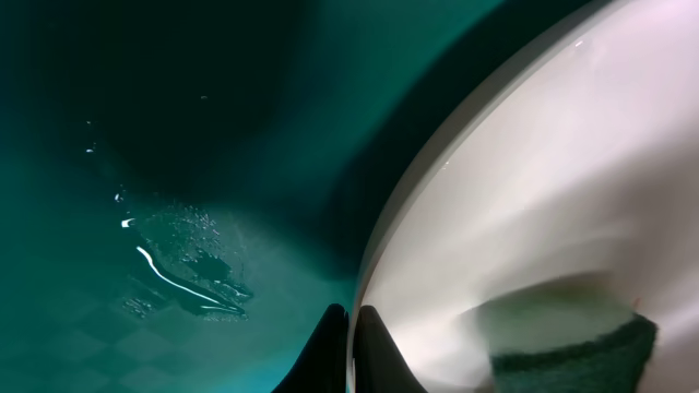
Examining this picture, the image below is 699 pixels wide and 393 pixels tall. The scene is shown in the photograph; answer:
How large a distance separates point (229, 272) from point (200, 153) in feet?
0.118

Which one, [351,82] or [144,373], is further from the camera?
[144,373]

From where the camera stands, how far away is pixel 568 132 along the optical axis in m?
0.091

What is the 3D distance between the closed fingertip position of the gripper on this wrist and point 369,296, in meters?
0.015

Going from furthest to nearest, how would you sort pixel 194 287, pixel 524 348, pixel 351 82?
pixel 524 348 → pixel 194 287 → pixel 351 82

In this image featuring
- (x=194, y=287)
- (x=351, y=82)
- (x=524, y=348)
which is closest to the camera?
(x=351, y=82)

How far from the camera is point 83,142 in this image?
2.87 inches

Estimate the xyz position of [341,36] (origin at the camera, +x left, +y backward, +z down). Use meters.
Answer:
(0.002, -0.071, -0.032)

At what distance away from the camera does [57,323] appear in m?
0.096

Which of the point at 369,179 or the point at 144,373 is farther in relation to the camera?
the point at 144,373

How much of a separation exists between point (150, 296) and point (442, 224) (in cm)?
8.3

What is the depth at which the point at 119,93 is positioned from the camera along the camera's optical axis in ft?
0.227

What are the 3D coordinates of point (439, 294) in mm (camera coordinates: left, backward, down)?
(-29, -114, 31)

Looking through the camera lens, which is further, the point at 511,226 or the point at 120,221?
the point at 511,226

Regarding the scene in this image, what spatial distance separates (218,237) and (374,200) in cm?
4.1

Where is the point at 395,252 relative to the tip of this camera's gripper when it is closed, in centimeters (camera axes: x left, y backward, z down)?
(-1.4, -0.6, -1.8)

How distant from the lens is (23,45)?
0.205 ft

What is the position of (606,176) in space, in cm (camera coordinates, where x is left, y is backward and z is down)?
(-7.5, -10.3, -0.6)

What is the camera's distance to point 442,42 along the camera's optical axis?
0.242 ft

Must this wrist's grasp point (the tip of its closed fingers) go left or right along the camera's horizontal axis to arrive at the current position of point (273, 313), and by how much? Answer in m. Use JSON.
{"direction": "left", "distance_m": 0.023}

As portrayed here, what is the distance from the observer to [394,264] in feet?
0.340

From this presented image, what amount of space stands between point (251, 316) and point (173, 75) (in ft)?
0.235

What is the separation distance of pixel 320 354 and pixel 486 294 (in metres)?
0.075

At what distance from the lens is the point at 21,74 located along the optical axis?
0.065 metres

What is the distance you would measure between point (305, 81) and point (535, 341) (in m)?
0.133

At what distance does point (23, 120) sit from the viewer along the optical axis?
0.069 metres

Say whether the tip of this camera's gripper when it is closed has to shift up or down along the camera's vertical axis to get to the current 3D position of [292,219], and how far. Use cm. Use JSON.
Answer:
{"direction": "up", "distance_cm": 2.8}
